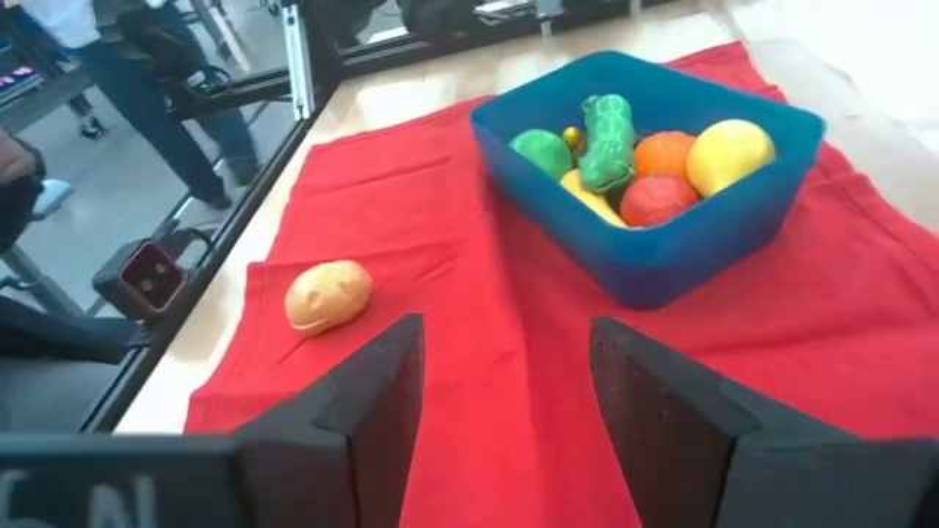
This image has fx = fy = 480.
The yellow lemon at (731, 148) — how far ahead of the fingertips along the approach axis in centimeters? about 15.9 cm
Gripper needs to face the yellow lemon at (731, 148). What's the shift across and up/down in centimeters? 12.9 cm to the right; 2.5 cm up
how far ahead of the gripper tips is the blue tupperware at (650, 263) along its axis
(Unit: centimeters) about 11.7 cm
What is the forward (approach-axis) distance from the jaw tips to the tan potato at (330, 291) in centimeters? about 17.7 cm
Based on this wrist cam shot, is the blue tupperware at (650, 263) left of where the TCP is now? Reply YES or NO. NO
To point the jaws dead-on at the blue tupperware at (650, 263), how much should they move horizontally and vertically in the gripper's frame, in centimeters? 7.7 cm to the right; 2.5 cm down
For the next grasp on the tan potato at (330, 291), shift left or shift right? left
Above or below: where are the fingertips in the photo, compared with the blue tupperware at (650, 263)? below
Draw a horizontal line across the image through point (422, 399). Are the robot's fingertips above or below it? above
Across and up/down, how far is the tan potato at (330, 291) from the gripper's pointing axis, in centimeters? 9.7 cm to the left; 6.6 cm down
